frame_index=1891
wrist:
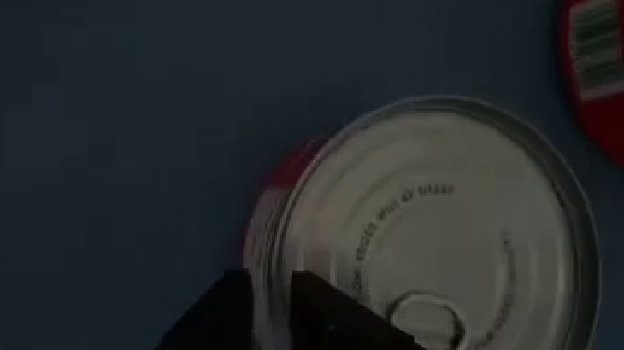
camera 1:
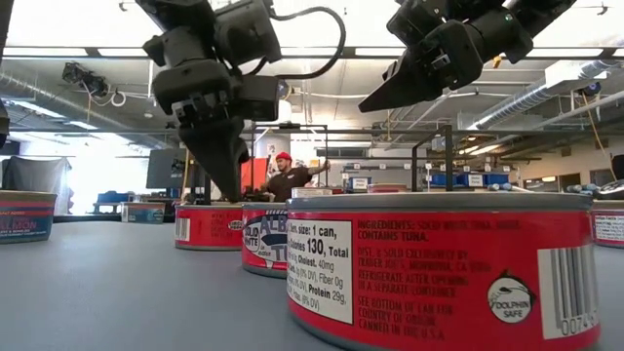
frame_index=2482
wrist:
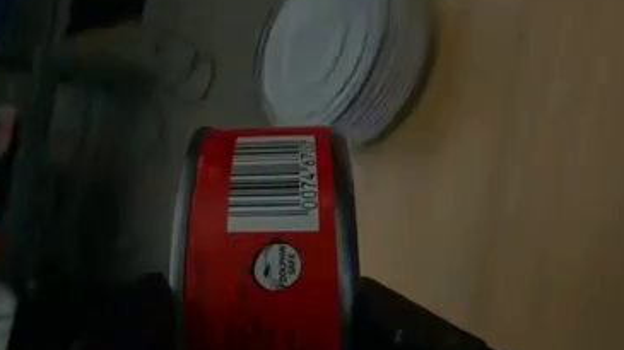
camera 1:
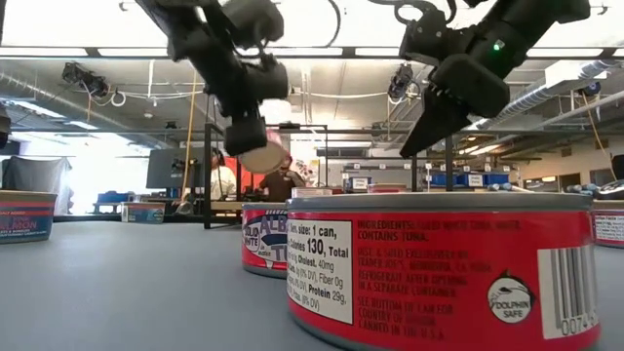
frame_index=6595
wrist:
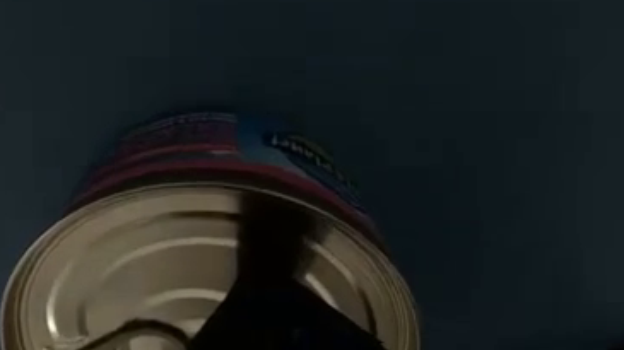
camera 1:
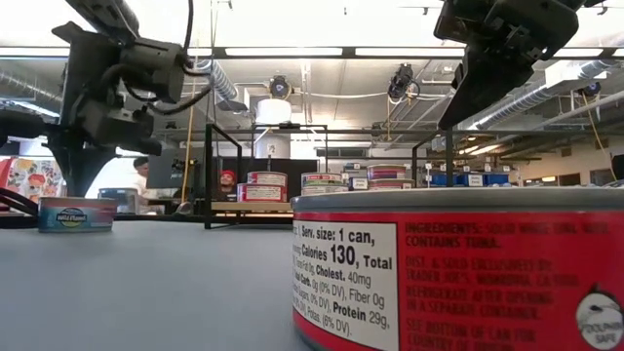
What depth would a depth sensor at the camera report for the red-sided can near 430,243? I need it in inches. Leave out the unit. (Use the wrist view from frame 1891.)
5.1
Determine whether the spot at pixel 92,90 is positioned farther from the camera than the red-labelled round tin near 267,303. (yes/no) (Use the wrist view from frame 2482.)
yes
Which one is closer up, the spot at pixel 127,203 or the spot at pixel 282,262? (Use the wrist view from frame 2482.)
spot at pixel 282,262
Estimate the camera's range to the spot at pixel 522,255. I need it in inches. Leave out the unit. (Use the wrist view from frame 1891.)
5.5
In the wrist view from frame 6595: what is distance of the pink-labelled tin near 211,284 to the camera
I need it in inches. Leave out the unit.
4.2
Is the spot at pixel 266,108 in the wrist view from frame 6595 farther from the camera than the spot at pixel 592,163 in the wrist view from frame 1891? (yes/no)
no
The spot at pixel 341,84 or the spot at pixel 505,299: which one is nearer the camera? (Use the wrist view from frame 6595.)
spot at pixel 341,84
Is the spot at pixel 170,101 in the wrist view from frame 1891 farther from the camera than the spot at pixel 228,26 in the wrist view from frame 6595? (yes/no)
yes
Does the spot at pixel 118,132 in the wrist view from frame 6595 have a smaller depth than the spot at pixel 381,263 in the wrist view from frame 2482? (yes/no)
yes
